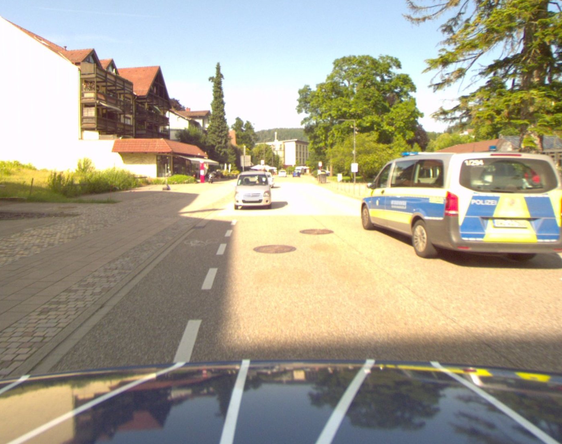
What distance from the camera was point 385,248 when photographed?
27.1 ft

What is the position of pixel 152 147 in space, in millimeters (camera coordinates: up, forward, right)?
(7899, 37360, -13911)

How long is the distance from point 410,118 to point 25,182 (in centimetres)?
4784

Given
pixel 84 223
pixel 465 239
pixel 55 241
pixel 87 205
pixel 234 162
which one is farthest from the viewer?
pixel 234 162

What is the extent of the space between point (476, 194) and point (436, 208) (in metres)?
1.14

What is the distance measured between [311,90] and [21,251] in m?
70.5

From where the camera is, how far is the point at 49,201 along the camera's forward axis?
16.9 metres

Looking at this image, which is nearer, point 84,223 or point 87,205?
point 84,223

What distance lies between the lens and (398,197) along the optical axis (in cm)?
772

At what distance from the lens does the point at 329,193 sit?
2858cm

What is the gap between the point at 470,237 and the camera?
17.5 feet

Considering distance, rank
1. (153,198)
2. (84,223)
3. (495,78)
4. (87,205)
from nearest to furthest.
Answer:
1. (84,223)
2. (495,78)
3. (87,205)
4. (153,198)

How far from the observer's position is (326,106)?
58.7 metres

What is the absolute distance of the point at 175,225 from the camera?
11.8m

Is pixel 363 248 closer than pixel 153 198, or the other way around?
pixel 363 248

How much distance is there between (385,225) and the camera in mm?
8536

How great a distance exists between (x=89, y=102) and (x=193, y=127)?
3372 cm

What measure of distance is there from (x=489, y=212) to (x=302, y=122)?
71.6 m

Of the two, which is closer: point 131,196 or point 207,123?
point 131,196

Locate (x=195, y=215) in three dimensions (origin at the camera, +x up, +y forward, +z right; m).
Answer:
(0.27, 14.41, -3.48)

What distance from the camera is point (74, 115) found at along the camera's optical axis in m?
36.7

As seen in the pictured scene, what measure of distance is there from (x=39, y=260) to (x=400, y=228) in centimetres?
730

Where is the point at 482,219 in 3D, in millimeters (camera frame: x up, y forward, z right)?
(60, 5055, 2549)
